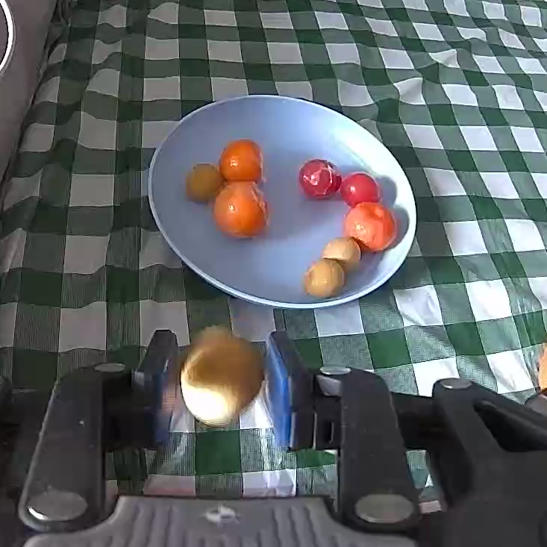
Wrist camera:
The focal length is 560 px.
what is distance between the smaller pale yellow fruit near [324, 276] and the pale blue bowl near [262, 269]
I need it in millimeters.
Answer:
42 millimeters
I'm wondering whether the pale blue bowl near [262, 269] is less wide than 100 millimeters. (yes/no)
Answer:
no
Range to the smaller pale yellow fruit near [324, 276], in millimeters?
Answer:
344 millimeters
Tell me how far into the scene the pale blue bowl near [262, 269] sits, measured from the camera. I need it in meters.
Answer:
0.362 meters
